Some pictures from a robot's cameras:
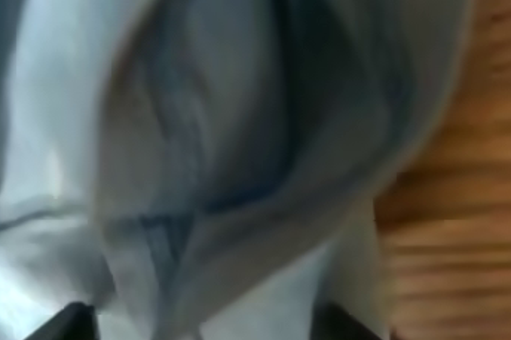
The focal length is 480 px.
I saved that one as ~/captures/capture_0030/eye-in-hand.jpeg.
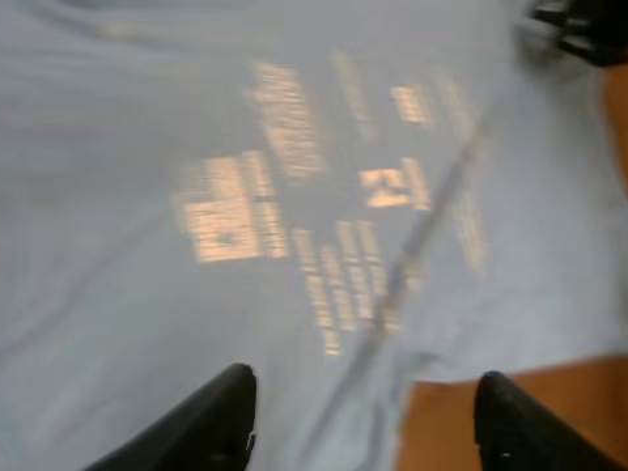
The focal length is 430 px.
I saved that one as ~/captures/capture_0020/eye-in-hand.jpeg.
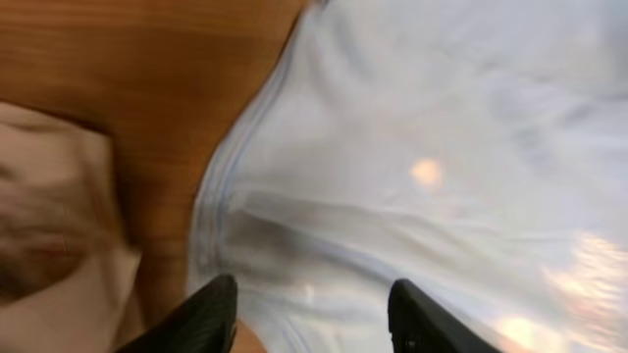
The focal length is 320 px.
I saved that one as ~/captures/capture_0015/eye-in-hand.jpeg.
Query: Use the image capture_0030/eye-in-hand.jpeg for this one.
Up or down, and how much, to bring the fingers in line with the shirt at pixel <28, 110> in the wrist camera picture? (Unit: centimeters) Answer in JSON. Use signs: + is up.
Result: {"up_cm": 3.1}
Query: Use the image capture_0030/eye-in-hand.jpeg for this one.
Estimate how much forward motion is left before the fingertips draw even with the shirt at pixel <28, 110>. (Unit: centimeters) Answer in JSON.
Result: {"value_cm": 4.1}
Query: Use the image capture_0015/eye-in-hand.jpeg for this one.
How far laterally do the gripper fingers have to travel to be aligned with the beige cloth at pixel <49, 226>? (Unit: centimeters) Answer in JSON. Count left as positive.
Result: {"left_cm": 11.7}
